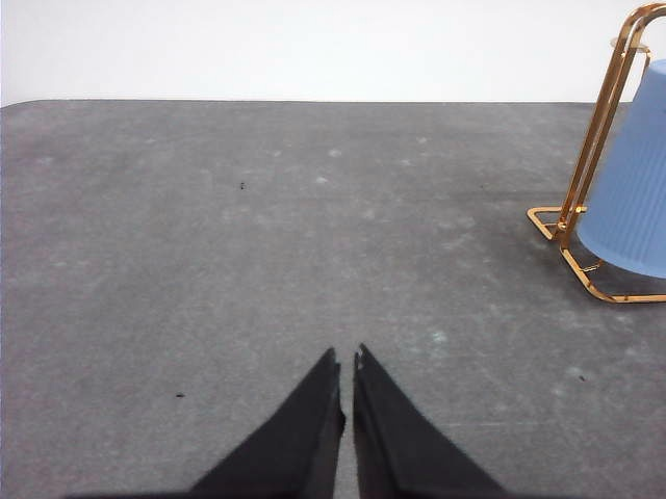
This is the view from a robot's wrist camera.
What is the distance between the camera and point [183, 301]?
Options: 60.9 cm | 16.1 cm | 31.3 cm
31.3 cm
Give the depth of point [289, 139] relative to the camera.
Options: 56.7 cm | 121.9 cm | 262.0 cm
56.7 cm
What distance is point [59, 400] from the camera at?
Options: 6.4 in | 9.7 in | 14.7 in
9.7 in
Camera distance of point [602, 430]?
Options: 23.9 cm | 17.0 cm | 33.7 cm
23.9 cm
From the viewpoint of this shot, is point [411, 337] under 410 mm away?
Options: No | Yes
Yes
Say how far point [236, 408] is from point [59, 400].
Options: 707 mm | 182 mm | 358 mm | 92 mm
92 mm
